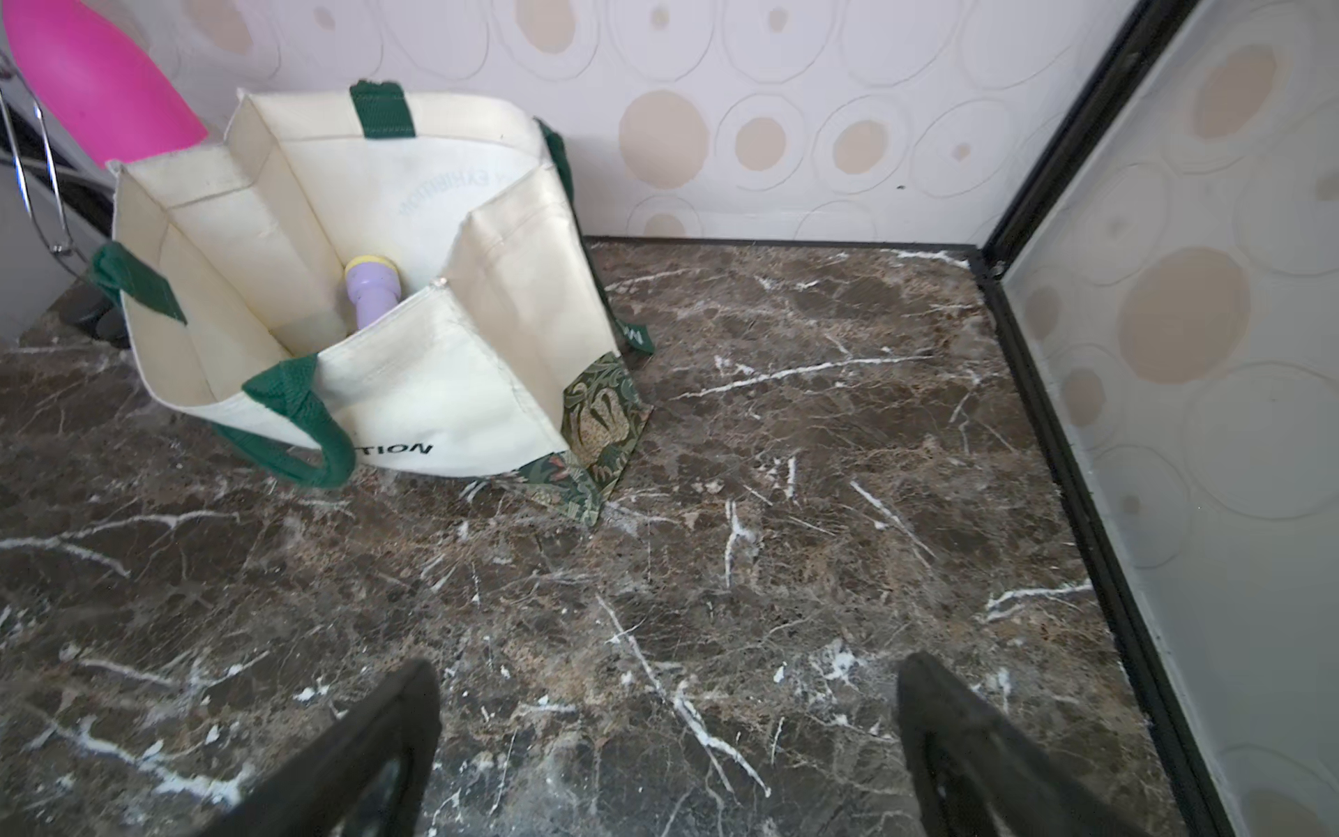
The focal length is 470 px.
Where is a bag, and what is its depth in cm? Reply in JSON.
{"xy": [481, 385], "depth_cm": 27.7}
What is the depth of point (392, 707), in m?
0.08
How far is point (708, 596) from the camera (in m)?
0.38
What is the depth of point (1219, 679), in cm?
34.9
